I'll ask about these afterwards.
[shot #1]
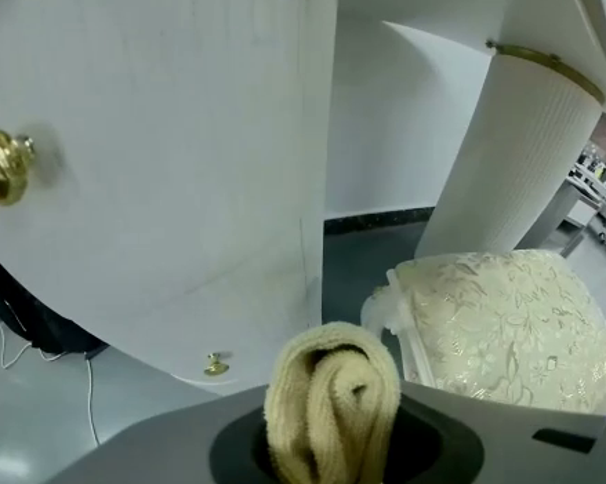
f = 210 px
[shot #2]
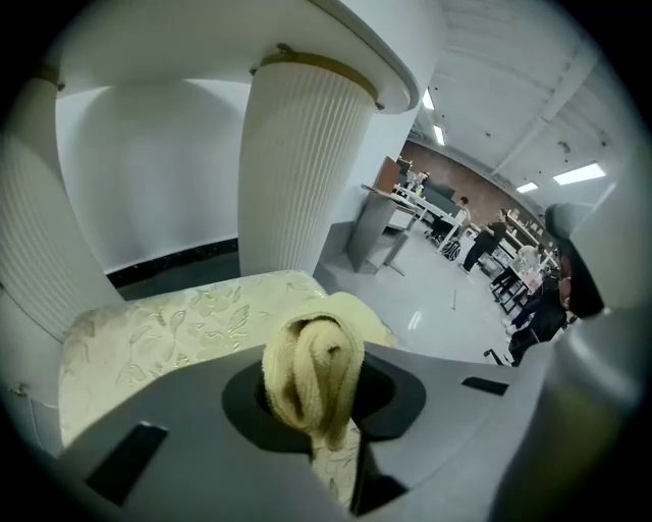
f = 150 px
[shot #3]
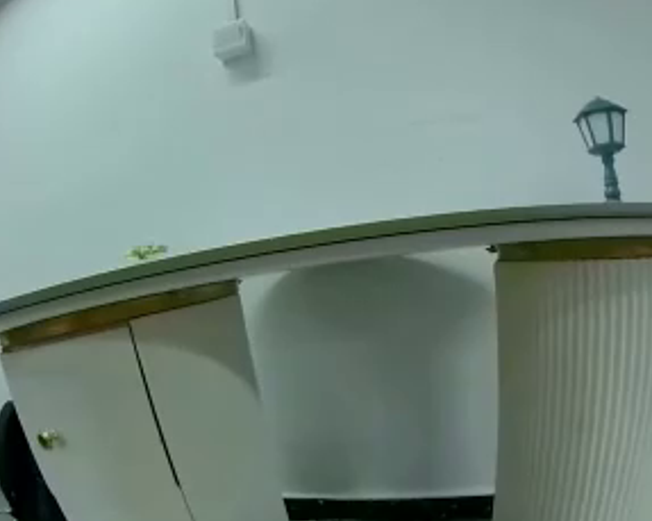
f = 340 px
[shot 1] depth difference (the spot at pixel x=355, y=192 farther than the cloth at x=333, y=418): 681 millimeters.
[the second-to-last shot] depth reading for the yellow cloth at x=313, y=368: 73 millimeters.
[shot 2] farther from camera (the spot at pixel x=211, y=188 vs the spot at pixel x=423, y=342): The spot at pixel x=423, y=342.
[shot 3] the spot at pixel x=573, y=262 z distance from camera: 313 millimeters.
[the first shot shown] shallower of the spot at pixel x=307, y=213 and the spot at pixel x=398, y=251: The spot at pixel x=307, y=213.
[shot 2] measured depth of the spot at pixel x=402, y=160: 2602 millimeters.
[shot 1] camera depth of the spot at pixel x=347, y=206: 775 millimeters.
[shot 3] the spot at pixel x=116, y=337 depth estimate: 344 millimeters.
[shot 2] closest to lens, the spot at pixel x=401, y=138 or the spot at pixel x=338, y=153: The spot at pixel x=338, y=153.
